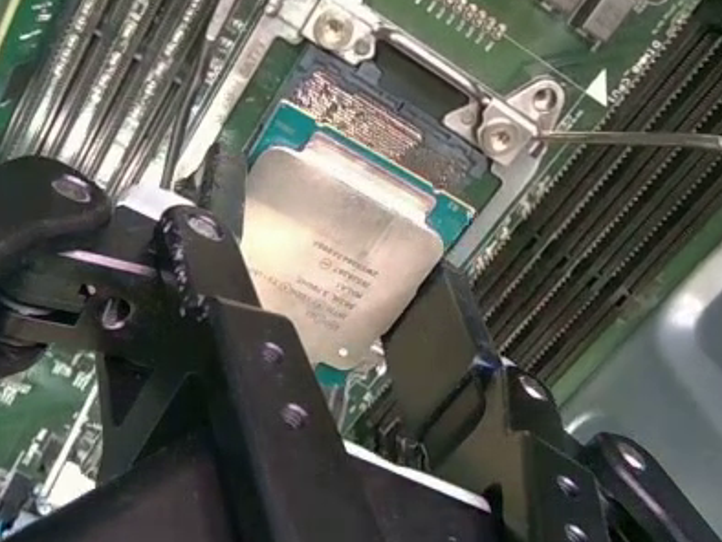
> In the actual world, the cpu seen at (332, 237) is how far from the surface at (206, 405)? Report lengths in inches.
That's roughly 2.5 in.
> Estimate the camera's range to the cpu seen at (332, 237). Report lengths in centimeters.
Somewhere near 14.3 cm.
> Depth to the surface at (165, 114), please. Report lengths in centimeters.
Approximately 17.0 cm.
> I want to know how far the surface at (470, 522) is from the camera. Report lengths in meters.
Around 0.090 m.
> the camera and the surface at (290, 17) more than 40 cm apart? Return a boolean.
false
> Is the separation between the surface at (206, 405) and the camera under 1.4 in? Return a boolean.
false
